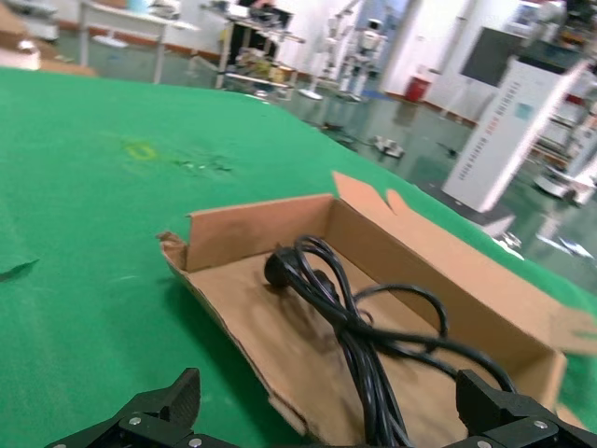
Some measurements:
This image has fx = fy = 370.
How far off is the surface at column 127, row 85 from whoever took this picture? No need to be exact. approx. 66 cm
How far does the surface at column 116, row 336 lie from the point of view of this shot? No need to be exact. approx. 23 cm
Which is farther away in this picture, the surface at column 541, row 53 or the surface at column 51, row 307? the surface at column 541, row 53
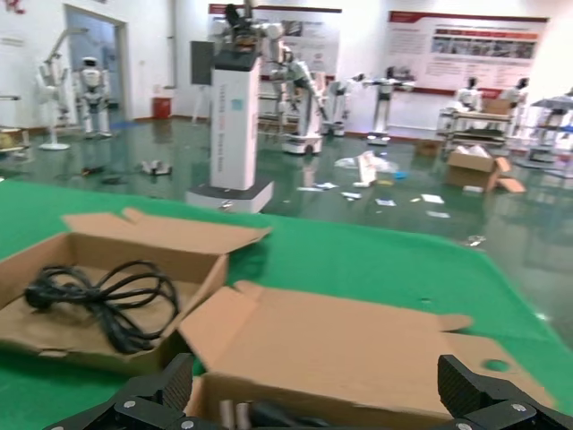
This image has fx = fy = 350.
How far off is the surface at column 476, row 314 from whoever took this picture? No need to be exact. approx. 49 cm
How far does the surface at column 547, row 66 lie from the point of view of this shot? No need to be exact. approx. 576 cm
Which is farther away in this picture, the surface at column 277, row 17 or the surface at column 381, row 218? the surface at column 277, row 17
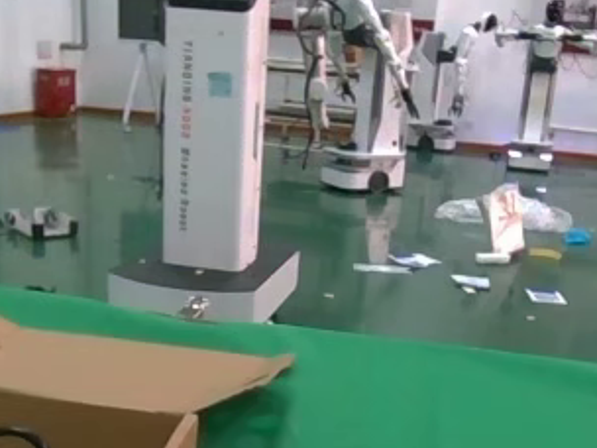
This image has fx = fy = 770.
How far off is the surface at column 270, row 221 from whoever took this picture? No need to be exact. approx. 474 cm
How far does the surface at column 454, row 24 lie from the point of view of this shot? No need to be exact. approx. 668 cm
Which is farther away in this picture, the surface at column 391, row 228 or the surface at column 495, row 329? the surface at column 391, row 228
